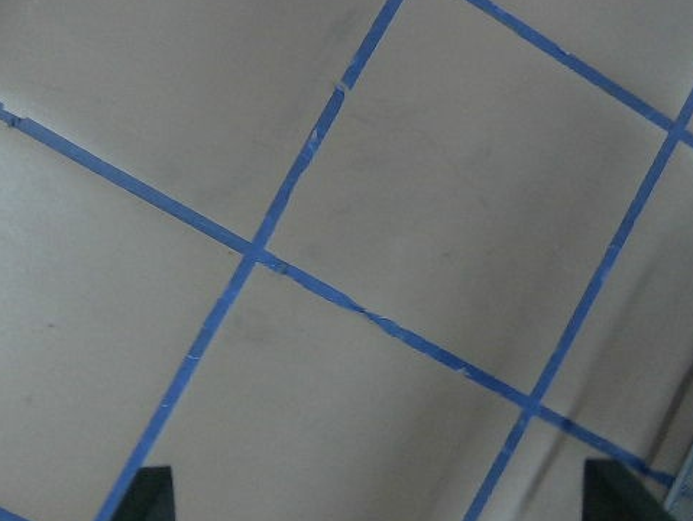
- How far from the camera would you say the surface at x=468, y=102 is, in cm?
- approx. 48.9 centimeters
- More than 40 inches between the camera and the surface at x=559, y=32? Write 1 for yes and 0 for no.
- 0
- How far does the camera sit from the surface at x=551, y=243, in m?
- approx. 0.509 meters
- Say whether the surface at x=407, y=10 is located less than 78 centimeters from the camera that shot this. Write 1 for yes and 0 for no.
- 1
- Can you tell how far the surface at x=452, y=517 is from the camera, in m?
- approx. 0.512 meters
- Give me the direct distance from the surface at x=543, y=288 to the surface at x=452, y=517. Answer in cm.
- approx. 18.3 centimeters
